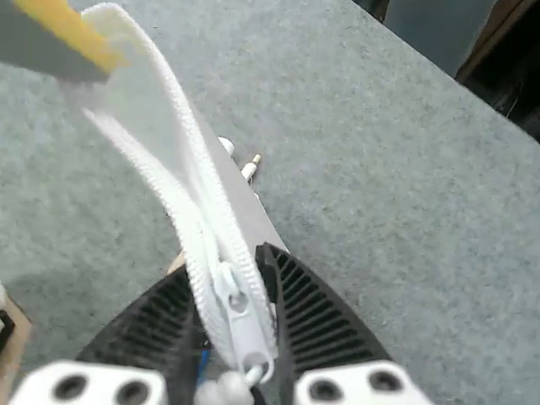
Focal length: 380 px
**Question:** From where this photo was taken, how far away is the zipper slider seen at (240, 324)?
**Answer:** 0.108 metres

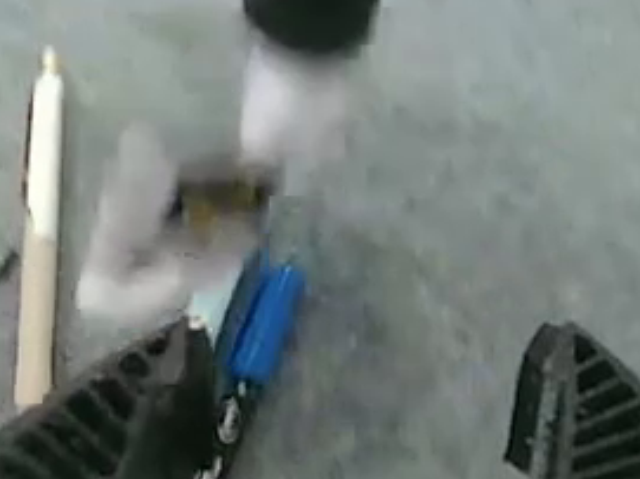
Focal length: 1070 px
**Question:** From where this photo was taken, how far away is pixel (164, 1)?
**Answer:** 0.411 metres

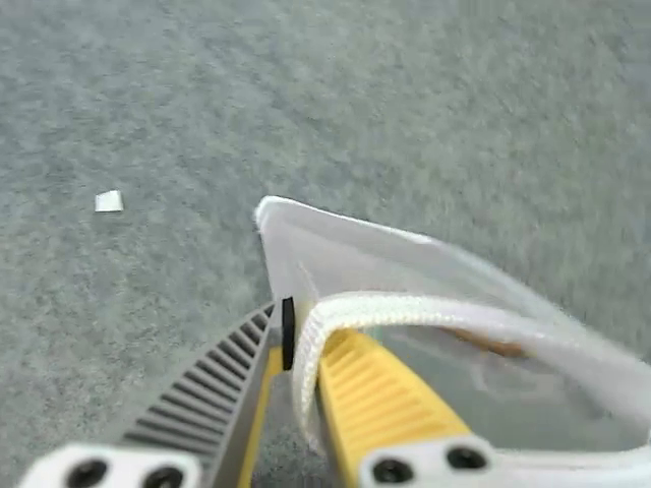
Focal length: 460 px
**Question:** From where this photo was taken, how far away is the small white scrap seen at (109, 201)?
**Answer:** 0.294 metres

